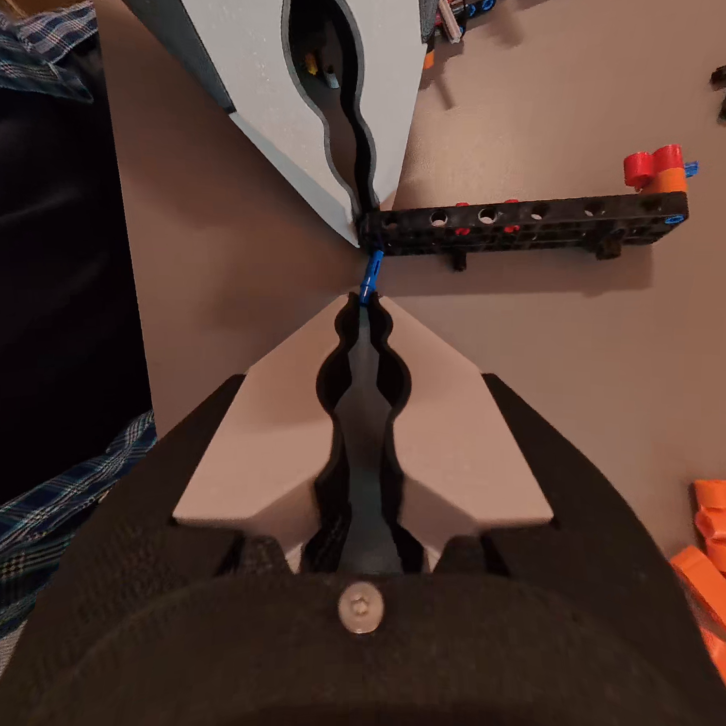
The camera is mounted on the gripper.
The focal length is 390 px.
**Work out how far the spot at (45, 135) is from the camera's viewpoint. Give it in centimetres.**
20 centimetres

**Assess if the spot at (169, 512) is at a larger distance from the camera than the spot at (504, 350).**
nope

**Distance from the spot at (504, 350) to the spot at (38, 115) (centimetres)?**
26 centimetres

**Ranking the spot at (38, 115) and the spot at (560, 456) by distance from the camera, which comes out farther?**
the spot at (38, 115)

**Checking: how far is the spot at (189, 220) from my camera right now (centimetres)?**
18 centimetres

**Depth estimate for the spot at (418, 519), please. Give it in centimetres.**
7 centimetres

